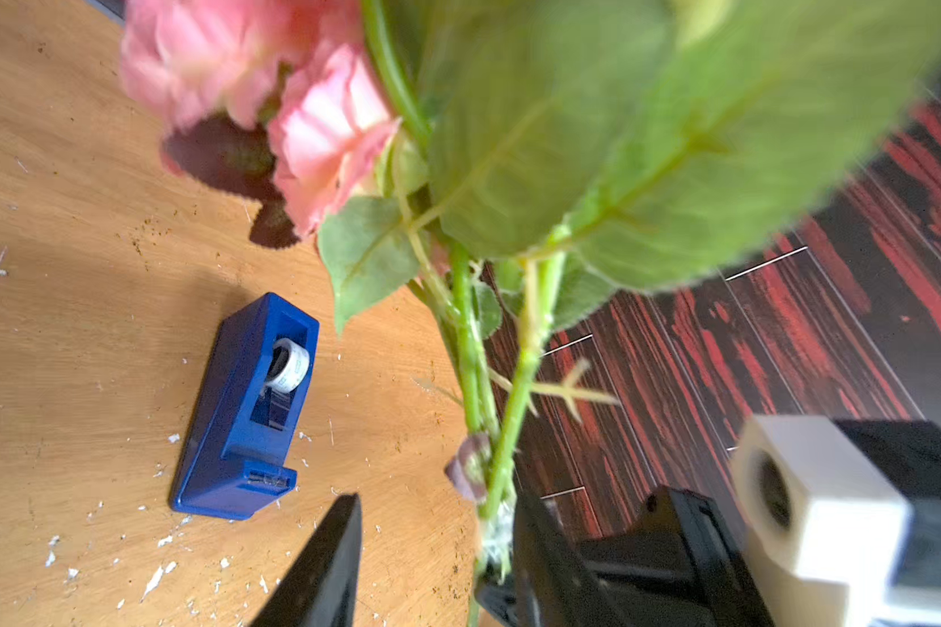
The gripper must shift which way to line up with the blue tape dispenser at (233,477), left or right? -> left
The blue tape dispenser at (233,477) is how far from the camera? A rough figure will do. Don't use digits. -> twenty-five centimetres
